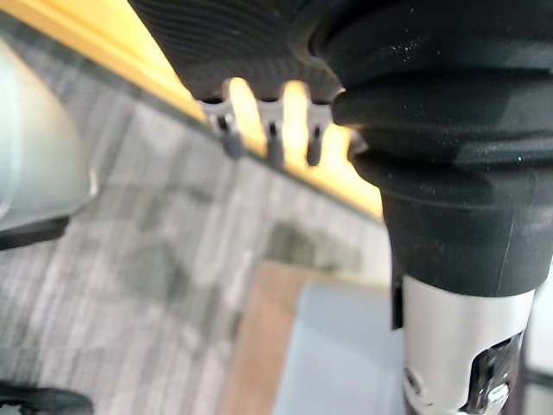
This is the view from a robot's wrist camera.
Seen from the camera, the spot at (162,127) lies at a depth of 59 cm.
From the lens, the spot at (399,239) is about 7 cm away.
A straight line from the spot at (162,127) to the spot at (399,239) would be 64 cm long.
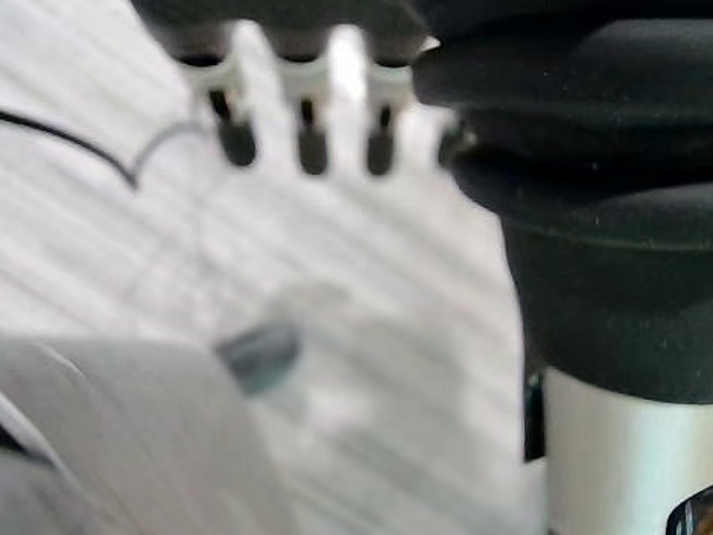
Seen from the camera, the spot at (698,129) lies at a depth of 5 cm.
From the lens, the spot at (446,254) is about 64 cm away.
A straight line from the spot at (207,35) to the spot at (698,129) would be 9 cm long.
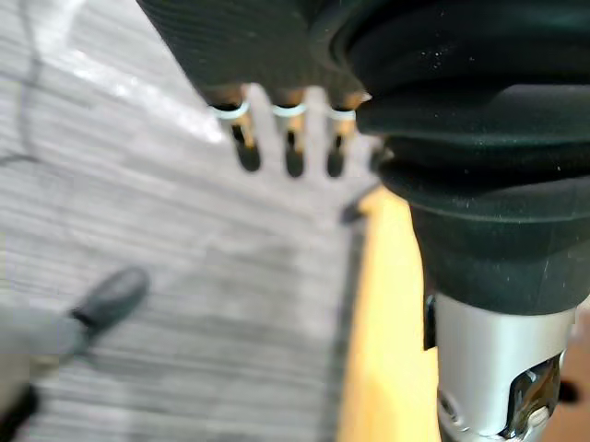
Seen from the camera, the spot at (216,284) lies at a depth of 58 cm.
From the lens, the spot at (100,21) is about 61 cm away.
A straight line from the spot at (477,401) to the spot at (224,375) would be 56 cm long.
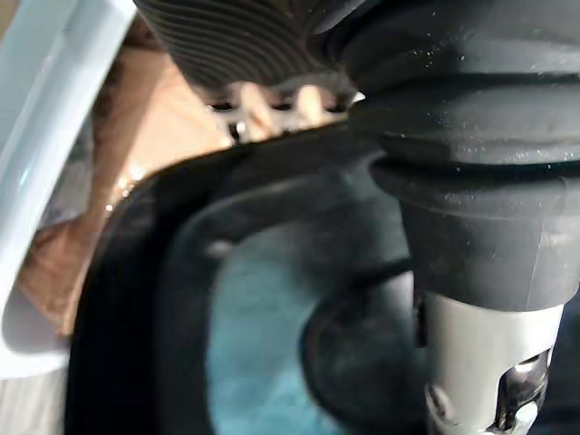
Seen from the camera, the spot at (507,343) lies at a depth of 6 cm.
From the lens, the spot at (421,35) is about 5 cm away.
A straight line from the spot at (63,246) to the spot at (488,288) would be 29 cm long.
